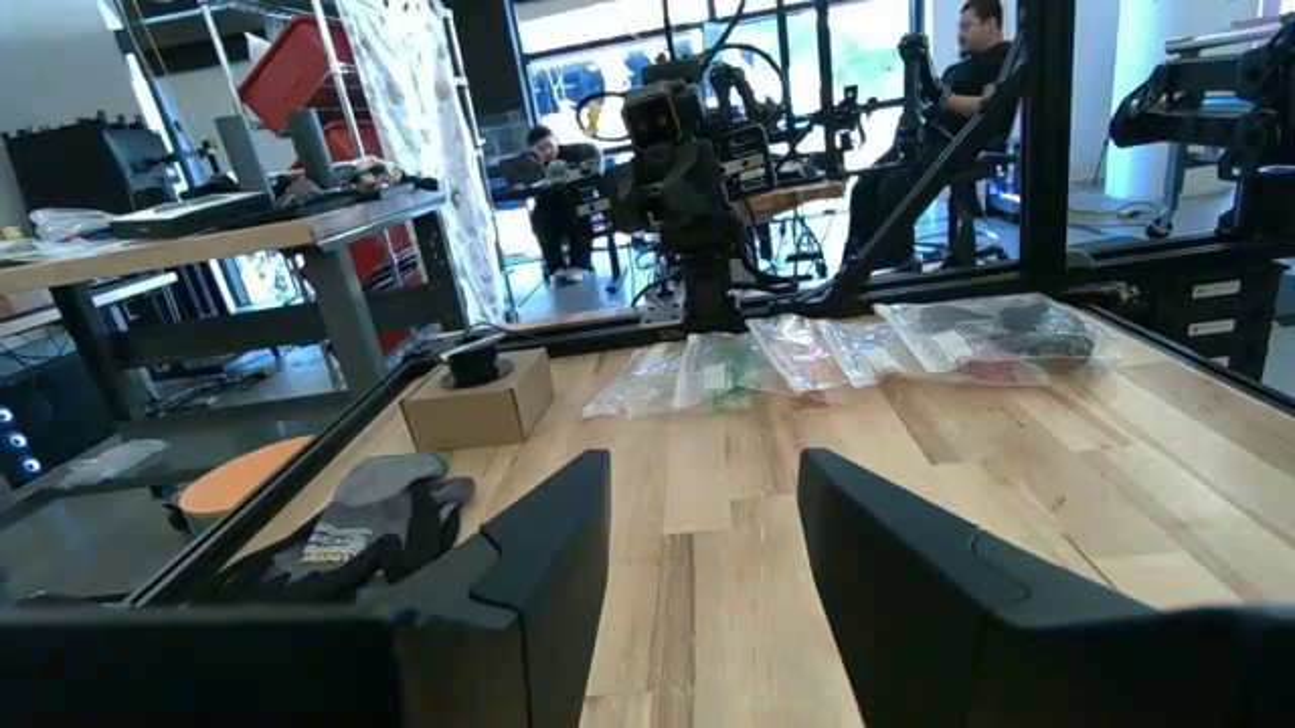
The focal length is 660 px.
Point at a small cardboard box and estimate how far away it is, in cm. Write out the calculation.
Position in the image: (482, 415)
Edge pixels: (406, 419), (553, 390)
Apparent size = sqrt((553 - 406)^2 + (419 - 390)^2) = 150 px
Actual size ≈ 13.2 cm
Distance from the camera = focal length * actual size / apparent size = 660 * 13.2 / 150 = 58.1 cm
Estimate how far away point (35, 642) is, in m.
0.033
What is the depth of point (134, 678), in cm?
3.4
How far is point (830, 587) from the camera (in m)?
0.092
